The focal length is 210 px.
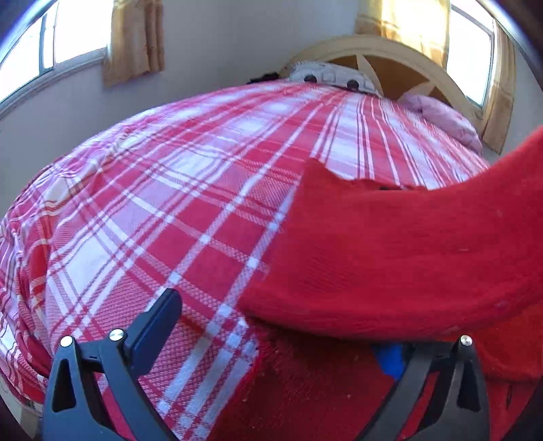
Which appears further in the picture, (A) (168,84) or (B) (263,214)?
(A) (168,84)

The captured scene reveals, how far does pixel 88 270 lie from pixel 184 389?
0.417ft

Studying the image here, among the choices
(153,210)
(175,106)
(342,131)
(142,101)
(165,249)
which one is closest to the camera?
(165,249)

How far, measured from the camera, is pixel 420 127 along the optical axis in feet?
2.135

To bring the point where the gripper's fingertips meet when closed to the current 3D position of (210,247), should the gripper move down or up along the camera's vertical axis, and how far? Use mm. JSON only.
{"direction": "up", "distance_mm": 22}

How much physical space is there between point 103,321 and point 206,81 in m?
1.918

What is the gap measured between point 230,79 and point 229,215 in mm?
2077

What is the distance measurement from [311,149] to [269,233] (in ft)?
0.607

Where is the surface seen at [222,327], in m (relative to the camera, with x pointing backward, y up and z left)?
(-0.113, -0.058, 0.026)

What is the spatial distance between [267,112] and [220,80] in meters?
1.644

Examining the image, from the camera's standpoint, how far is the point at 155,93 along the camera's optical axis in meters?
1.065

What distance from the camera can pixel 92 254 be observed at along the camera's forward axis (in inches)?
5.45

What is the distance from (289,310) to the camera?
105 millimetres

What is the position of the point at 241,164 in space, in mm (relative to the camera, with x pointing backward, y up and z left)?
(-243, 82, 29)

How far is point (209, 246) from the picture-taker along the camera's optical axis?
6.11 inches

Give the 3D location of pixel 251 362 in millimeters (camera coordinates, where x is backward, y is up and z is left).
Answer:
(-100, -73, 8)

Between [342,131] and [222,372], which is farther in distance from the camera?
[342,131]

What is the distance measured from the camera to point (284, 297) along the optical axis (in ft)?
0.369

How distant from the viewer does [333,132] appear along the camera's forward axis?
355 millimetres

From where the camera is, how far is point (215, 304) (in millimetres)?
124

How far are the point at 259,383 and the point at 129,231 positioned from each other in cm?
16.1

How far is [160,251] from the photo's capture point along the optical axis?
14.9cm

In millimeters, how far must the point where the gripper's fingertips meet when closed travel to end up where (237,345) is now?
43

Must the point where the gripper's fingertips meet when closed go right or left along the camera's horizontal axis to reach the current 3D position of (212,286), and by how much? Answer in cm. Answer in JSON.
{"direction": "left", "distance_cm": 3.5}

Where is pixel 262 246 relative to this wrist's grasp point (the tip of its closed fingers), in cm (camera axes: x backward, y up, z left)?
(-2.9, 2.4, 0.2)

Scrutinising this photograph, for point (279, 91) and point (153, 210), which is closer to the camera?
point (153, 210)

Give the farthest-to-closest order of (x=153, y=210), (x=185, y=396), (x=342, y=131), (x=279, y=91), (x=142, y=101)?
(x=142, y=101)
(x=279, y=91)
(x=342, y=131)
(x=153, y=210)
(x=185, y=396)
